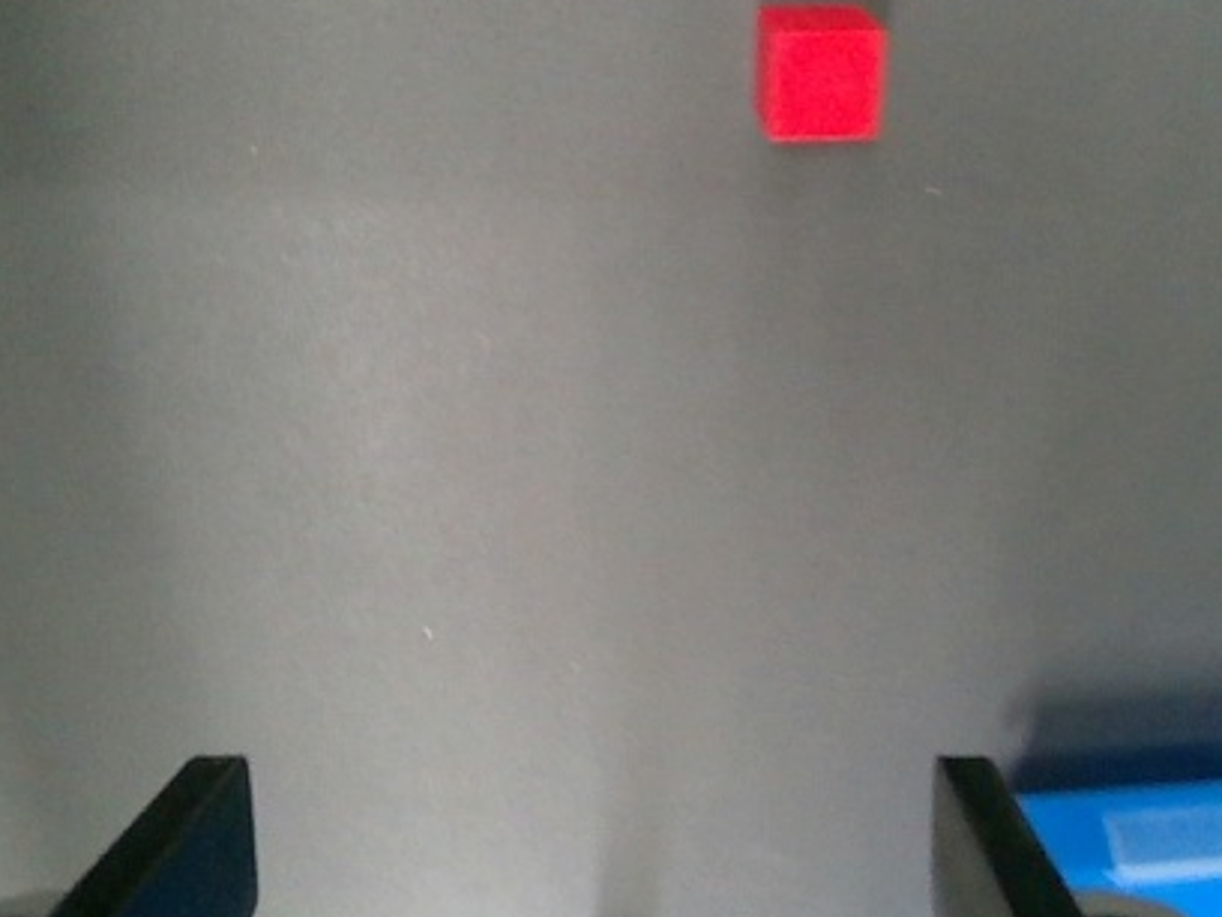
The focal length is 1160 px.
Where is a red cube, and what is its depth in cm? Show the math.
Location: (822, 49)
Edges: (822, 4), (822, 139)
Size in pixels = 139 - 4 = 135 px
Real size ≈ 4.3 cm
Distance = focal length * real size / size in pixels = 1160 * 4.3 / 135 = 36.9 cm
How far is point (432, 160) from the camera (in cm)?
40.8
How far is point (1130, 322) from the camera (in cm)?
46.4
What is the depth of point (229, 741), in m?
0.56
